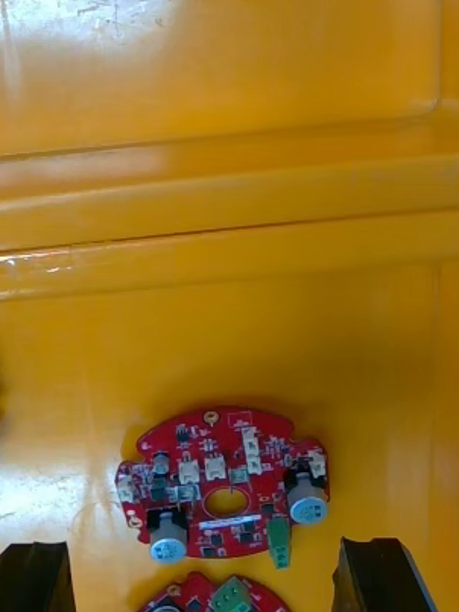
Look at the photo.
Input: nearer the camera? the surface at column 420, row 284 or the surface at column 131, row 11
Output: the surface at column 131, row 11
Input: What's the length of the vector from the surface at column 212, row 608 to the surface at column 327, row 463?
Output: approximately 9.2 cm
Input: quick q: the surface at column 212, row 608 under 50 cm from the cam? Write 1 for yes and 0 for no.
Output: 1
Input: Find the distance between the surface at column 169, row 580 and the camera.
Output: approximately 29.3 cm
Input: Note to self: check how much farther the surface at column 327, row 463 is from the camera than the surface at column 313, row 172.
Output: approximately 11.0 cm
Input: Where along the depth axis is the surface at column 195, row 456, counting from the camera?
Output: approximately 25.2 cm
